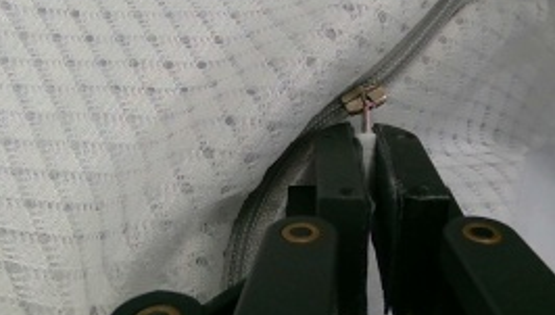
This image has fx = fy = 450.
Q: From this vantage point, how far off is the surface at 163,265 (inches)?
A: 4.1 in
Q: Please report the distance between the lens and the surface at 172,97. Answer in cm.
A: 11.3 cm
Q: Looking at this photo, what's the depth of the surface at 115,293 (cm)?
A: 9.8 cm
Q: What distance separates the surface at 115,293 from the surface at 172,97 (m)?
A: 0.047 m
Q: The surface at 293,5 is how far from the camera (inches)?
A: 4.9 in
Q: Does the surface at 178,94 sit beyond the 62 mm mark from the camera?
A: yes
